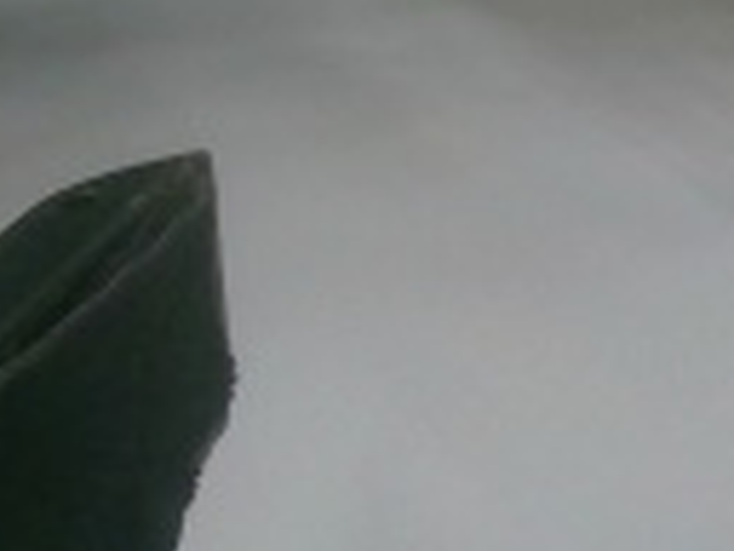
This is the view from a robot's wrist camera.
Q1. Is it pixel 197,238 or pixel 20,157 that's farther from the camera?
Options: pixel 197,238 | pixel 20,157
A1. pixel 20,157

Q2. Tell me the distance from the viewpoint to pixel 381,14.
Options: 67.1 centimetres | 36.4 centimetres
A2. 36.4 centimetres

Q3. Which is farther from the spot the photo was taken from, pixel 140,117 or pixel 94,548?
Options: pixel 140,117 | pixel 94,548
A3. pixel 140,117

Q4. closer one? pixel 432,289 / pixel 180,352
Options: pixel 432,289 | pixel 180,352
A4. pixel 180,352

